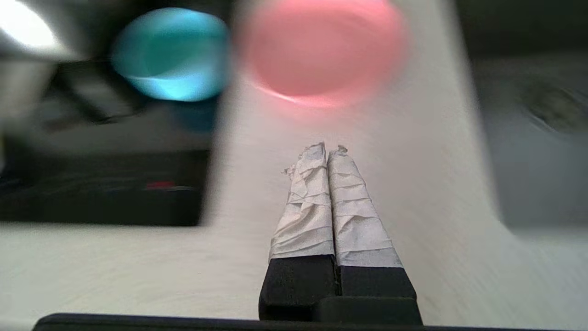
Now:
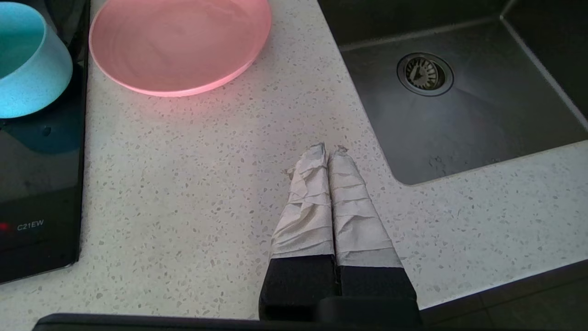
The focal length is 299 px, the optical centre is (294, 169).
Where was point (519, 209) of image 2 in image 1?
out of view
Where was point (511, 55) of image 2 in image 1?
out of view
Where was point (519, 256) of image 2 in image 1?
out of view
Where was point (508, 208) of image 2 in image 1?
out of view
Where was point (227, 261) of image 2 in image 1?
hidden
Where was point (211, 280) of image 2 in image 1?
hidden
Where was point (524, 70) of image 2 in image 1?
out of view
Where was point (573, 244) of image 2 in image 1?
out of view
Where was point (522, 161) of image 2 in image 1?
out of view
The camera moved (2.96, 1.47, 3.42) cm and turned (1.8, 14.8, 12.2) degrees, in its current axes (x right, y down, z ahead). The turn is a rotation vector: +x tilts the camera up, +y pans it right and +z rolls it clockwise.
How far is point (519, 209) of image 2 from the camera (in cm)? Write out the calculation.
In image 1: out of view, so can't triangulate
Depth by eye: about 27.3 cm
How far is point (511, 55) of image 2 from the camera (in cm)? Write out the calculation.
In image 1: out of view, so can't triangulate
Depth by eye: about 63.3 cm
